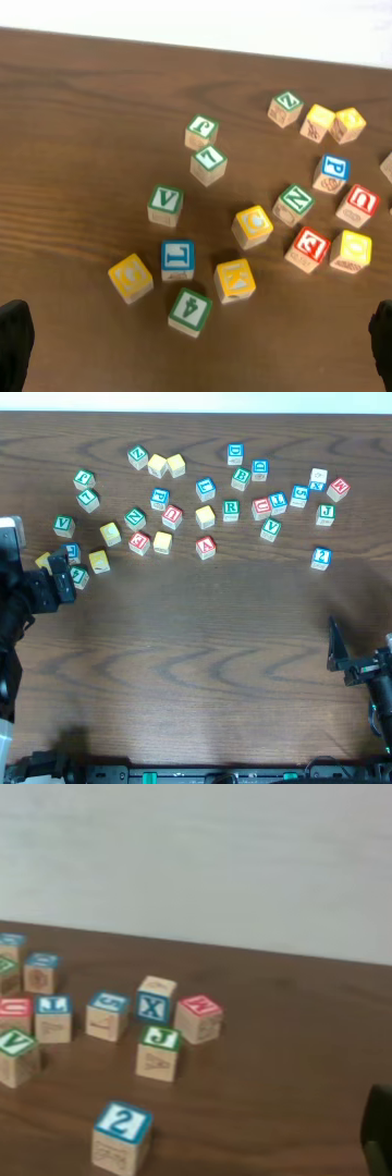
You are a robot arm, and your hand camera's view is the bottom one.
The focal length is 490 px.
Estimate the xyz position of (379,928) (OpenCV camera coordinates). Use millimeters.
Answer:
(212, -62, 630)

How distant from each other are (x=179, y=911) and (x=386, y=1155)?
1.779ft

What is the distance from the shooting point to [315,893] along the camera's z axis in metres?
0.61

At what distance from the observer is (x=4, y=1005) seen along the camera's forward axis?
400mm

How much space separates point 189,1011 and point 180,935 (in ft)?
0.71

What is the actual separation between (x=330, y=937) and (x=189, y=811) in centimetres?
23.0

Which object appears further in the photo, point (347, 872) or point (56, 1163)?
point (347, 872)

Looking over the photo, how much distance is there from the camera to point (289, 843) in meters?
0.58

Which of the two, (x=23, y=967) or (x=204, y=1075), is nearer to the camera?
(x=204, y=1075)

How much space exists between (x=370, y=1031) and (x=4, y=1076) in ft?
1.13

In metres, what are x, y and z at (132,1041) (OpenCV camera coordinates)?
(-0.057, 0.055, 0.435)

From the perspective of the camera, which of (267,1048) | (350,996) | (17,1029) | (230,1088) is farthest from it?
(350,996)

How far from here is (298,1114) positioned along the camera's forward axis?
38.9 centimetres

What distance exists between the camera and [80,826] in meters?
0.57

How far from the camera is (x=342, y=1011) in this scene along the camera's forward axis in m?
0.54

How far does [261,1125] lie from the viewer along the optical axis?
372 mm

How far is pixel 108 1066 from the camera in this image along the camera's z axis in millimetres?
400

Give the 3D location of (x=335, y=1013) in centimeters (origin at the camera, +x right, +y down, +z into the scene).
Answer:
(13.6, 3.3, 53.1)

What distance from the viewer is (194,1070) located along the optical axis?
1.355 feet

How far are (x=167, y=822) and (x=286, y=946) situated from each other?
0.702 ft

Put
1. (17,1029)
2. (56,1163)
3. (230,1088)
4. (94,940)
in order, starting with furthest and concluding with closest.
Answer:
(94,940) → (230,1088) → (17,1029) → (56,1163)

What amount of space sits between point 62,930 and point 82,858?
98 millimetres

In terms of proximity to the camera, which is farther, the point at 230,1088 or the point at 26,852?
the point at 26,852
